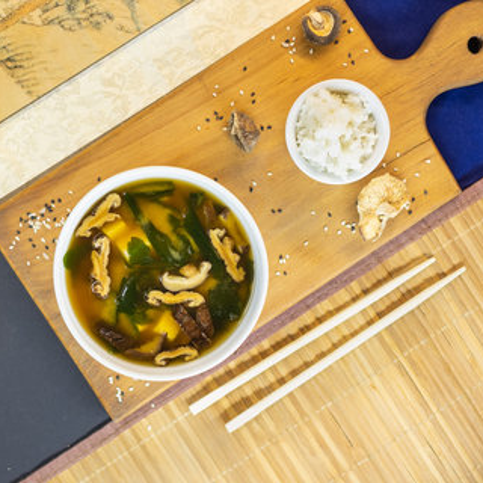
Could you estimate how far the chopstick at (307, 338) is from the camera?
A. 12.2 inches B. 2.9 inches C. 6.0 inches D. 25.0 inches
D
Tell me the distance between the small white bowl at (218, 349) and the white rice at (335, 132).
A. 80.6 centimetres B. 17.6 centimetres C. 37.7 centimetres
B
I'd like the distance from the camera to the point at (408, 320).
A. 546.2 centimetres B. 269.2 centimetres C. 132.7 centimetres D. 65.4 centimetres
D
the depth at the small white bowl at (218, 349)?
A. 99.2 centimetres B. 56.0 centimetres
B
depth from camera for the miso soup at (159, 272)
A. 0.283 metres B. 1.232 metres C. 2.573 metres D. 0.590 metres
D
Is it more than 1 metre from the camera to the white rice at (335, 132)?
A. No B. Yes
A
